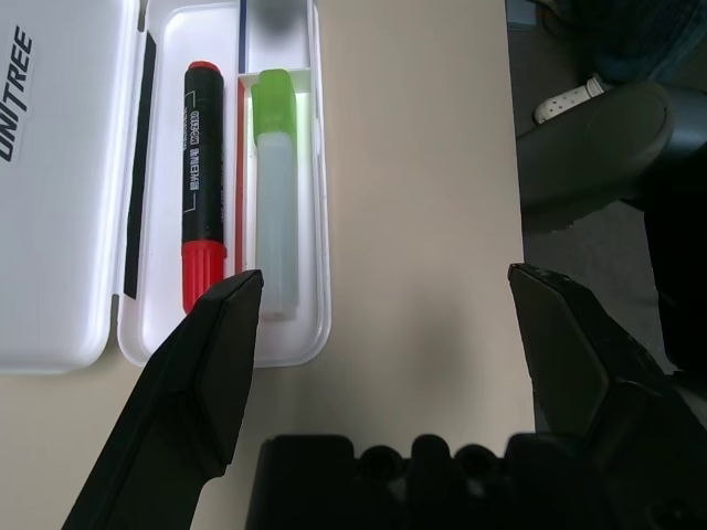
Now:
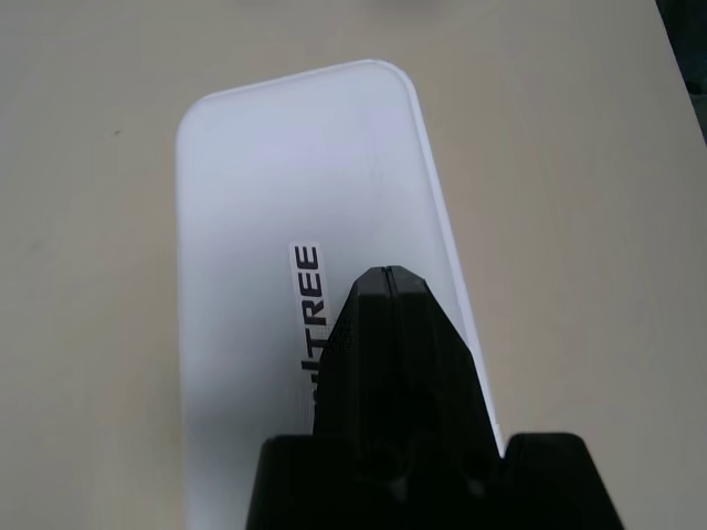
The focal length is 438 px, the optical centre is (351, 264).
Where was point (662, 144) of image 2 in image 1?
[470, 53]
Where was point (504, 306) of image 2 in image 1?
[345, 142]
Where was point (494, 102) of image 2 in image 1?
[365, 14]
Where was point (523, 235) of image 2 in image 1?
[366, 101]
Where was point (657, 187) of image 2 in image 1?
[460, 79]
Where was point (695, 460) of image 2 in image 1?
[443, 238]
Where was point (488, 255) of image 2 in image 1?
[341, 111]
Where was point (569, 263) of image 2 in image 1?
[393, 120]
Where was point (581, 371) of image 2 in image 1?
[386, 184]
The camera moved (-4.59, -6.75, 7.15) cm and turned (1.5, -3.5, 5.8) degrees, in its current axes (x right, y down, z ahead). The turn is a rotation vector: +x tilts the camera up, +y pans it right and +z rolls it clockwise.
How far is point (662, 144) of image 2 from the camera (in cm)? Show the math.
Match in image 1: (470, 53)
Lens distortion: small
Corrected for the turn = (470, 53) rotated by (-1.5, 3.5, -5.8) degrees = (476, 51)
Shift in x = 476 - 662 = -186 px
Pixels from centre = 476 - 351 = 125 px
Depth = (focal length × move right - pixels from centre × move ahead) / shift = (438 × (-4.59) - 125 × 7.15) / (-186) = (-2010.42 - 893.75) / (-186) = -2904.17 / (-186) = 15.6 cm
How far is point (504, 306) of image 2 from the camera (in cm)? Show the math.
Match in image 1: (345, 142)
Lens distortion: small
Corrected for the turn = (345, 142) rotated by (-1.5, 3.5, -5.8) degrees = (360, 154)
Shift in y = 154 - 306 = -152 px
Pixels from centre = 154 - 264 = -110 px
Depth = (focal length × move down - pixels from centre × move ahead) / shift = (438 × (-6.75) - (-110) × 7.15) / (-152) = (-2956.5 - (-786.5)) / (-152) = -2170 / (-152) = 14.3 cm
